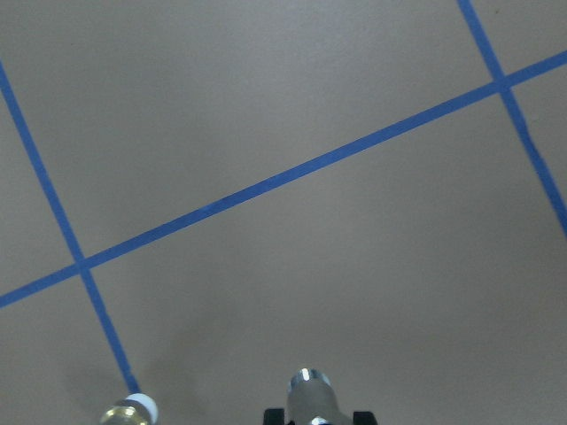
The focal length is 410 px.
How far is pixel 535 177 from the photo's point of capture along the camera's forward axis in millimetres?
332

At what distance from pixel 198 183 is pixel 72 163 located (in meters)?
0.12

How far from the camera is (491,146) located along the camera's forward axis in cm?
33.5

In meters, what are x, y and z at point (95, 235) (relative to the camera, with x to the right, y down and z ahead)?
(-0.168, 0.021, 0.364)

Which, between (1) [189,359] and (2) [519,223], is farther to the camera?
(1) [189,359]

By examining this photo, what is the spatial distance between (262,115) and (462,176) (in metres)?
0.17

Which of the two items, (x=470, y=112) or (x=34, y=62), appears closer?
(x=470, y=112)

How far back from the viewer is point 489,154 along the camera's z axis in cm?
33.5

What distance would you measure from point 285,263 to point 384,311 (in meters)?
0.09

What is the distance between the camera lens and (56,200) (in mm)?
368

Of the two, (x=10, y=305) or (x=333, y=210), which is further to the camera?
(x=10, y=305)

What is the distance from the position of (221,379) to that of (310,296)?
10.6cm

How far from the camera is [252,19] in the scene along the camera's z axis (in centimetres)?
35.3

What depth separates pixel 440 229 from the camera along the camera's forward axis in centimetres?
33.9

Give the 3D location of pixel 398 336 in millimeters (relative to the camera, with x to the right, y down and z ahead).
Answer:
(96, 105, 342)

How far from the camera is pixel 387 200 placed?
34.2 centimetres

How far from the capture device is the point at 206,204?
356 mm

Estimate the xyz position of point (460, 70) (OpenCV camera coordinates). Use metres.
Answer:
(0.146, -0.116, 0.337)

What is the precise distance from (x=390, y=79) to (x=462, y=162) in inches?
3.61

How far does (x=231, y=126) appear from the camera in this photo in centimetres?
35.4

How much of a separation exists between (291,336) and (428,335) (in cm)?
11.4
